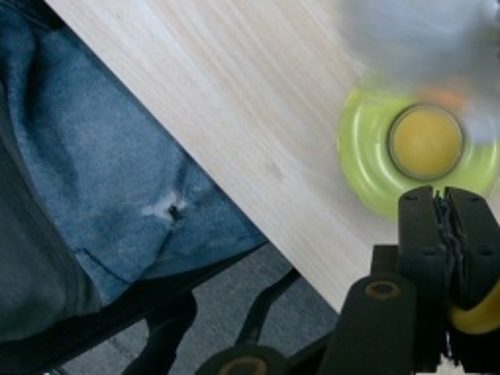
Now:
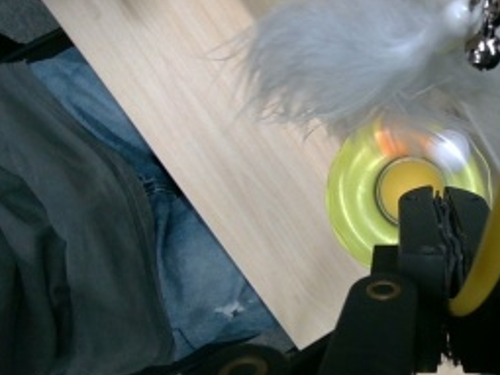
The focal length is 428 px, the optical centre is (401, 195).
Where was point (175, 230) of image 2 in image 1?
[52, 83]
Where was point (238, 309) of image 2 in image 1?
[177, 204]
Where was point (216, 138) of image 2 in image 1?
out of view
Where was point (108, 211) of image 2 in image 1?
out of view
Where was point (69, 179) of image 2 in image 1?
out of view
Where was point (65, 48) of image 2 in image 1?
out of view
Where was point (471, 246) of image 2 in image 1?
on the gripper
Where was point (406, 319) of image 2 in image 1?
on the gripper
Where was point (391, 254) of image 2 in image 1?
on the gripper
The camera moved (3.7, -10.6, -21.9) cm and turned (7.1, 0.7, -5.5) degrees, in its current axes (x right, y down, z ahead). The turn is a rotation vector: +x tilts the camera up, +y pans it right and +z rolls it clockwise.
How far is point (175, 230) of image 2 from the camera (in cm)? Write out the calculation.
Same point in image 1: (52, 83)
Lens distortion: small
With the camera's turn undone = (52, 83) rotated by (-7.1, -0.7, 5.5) degrees = (63, 105)
Disparity in y = 105 − 230 = -125 px
Pixels from centre = 105 − 195 = -90 px
Depth = (focal length × move down − pixels from centre × move ahead) / disparity = (428 × (-10.6) − (-90) × (-21.9)) / (-125) = (-4536.8 − 1971) / (-125) = -6507.8 / (-125) = 52.1 cm
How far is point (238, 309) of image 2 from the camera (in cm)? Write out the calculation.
Same point in image 1: (177, 204)
Lens distortion: small
With the camera's turn undone = (177, 204) rotated by (-7.1, -0.7, 5.5) degrees = (166, 235)
Disparity in y = 235 − 309 = -74 px
Pixels from centre = 235 − 195 = 40 px
Depth = (focal length × move down − pixels from centre × move ahead) / disparity = (428 × (-10.6) − 40 × (-21.9)) / (-74) = (-4536.8 − (-876)) / (-74) = -3660.8 / (-74) = 49.5 cm
